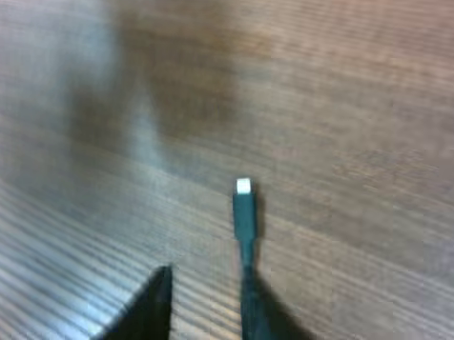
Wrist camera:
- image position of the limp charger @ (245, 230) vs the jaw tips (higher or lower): higher
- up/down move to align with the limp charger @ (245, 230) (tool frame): 21 millimetres down
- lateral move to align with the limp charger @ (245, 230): 19 millimetres to the right
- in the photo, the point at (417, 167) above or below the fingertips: above
